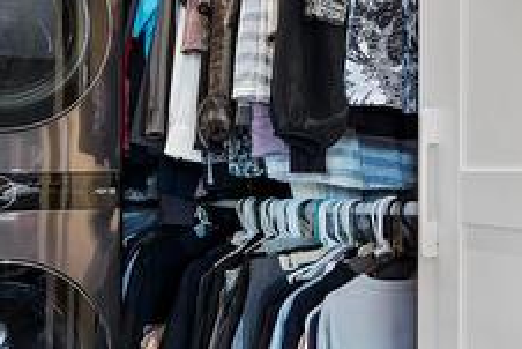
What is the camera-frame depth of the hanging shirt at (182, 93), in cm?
132.3
